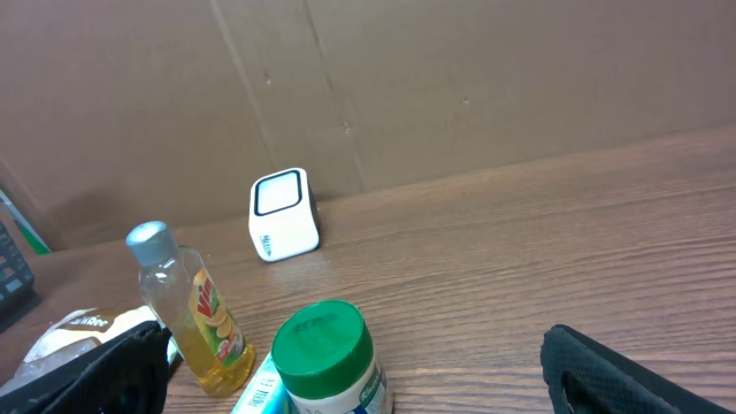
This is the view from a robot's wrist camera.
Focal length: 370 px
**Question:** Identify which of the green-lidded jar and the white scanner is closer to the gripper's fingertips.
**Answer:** the green-lidded jar

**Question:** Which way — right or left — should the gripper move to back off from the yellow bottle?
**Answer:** right

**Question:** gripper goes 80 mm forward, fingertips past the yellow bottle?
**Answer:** nope

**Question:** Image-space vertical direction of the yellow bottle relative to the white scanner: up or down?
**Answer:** down

